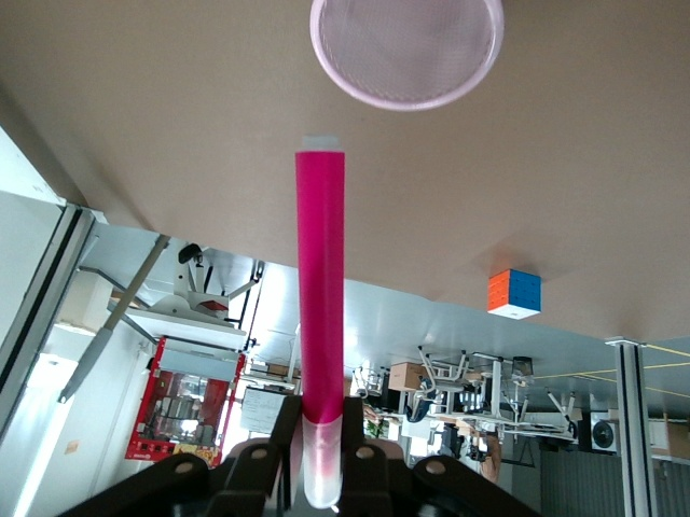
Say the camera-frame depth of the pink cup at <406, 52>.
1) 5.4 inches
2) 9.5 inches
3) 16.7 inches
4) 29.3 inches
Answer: 2)
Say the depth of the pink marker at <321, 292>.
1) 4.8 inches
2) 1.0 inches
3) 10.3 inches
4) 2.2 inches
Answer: 1)
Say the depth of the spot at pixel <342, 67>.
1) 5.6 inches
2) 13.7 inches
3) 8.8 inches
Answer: 3)
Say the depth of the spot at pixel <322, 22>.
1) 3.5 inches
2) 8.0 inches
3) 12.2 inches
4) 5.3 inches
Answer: 2)
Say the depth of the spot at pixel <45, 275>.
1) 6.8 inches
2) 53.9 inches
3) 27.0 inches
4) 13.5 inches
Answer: 3)
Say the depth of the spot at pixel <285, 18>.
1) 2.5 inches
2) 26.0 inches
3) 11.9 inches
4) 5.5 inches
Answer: 3)
